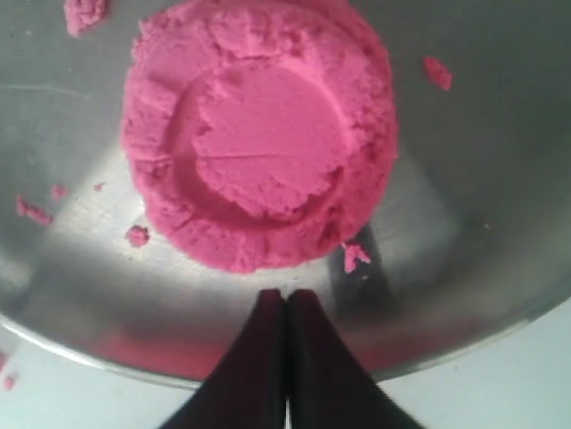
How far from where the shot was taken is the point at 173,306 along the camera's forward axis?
162mm

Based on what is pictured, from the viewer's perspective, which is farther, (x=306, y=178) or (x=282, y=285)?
(x=282, y=285)

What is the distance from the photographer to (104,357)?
15.7cm

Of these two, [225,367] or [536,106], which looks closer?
[225,367]

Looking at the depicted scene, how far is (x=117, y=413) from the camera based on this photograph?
0.587 ft

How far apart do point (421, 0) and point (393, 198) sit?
0.056 meters

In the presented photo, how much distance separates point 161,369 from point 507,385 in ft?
0.368

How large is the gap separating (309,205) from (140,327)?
6.8cm

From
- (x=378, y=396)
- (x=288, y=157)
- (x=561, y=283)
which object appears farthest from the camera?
(x=561, y=283)

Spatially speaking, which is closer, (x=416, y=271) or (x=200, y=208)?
(x=200, y=208)

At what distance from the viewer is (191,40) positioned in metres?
0.124

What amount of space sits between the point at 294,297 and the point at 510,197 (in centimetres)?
8.0

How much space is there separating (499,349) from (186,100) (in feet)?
0.409

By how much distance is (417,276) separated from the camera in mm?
162

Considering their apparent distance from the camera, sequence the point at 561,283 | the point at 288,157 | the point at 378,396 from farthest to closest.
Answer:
the point at 561,283 > the point at 288,157 > the point at 378,396

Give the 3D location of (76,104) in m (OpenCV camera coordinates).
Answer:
(-0.061, -0.032, 0.153)

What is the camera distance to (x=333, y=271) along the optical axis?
0.163 metres

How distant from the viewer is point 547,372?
16.9 centimetres

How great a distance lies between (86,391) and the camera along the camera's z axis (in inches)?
6.98

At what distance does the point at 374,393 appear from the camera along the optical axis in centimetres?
7.9

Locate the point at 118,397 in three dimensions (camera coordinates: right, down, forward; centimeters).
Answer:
(-5.5, 6.0, 17.8)

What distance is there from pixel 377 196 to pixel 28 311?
106 mm

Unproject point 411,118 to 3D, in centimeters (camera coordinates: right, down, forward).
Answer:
(3.7, -2.8, 15.3)
